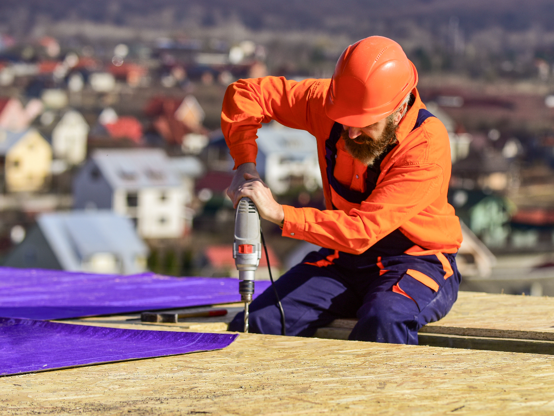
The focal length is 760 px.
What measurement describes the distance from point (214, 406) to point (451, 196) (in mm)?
49015

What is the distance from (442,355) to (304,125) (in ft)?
5.26

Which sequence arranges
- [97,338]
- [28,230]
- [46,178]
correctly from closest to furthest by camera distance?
[97,338]
[28,230]
[46,178]

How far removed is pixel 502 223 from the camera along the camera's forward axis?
162 ft

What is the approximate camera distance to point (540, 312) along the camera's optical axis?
3805 mm

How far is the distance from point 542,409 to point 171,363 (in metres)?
1.34

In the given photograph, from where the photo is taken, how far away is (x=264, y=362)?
9.18 feet

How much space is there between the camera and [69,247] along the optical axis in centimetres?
3438

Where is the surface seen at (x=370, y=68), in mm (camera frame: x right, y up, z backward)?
(406, 610, -3305)

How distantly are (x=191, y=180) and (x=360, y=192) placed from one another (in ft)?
193

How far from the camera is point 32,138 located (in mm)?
62281

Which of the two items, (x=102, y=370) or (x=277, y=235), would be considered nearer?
(x=102, y=370)

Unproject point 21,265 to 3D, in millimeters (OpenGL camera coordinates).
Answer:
(-11992, -2693, -35438)

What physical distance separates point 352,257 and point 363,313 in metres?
0.42

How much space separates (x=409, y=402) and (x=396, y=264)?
1453mm

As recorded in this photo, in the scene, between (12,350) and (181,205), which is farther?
(181,205)

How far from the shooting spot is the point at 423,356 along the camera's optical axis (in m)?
2.81

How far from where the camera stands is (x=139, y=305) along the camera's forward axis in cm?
422

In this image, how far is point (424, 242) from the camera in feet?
12.0

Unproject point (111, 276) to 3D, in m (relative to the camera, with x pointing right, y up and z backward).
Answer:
(-1.16, -0.48, -5.30)

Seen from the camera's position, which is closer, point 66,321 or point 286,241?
point 66,321

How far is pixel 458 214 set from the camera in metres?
48.6

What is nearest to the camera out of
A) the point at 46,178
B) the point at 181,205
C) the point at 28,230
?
the point at 28,230
